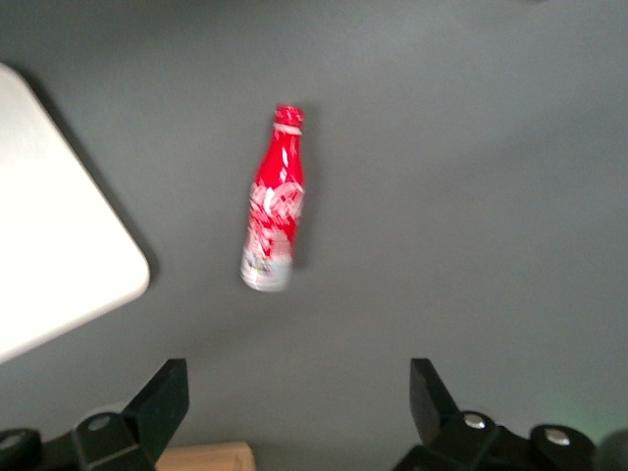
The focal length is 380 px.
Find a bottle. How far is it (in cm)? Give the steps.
Location: (278, 183)
Edges: (263, 291), (289, 106)
Span in the image = √((289 - 263)² + (291 - 106)²) = 187 px
Real span ≈ 18.8 cm
Distance from the camera = focal length · real span / span in the image = 380 · 18.8 / 187 = 38.2 cm
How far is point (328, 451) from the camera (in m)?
0.535
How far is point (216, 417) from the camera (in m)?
0.502
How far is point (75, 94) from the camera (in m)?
0.375
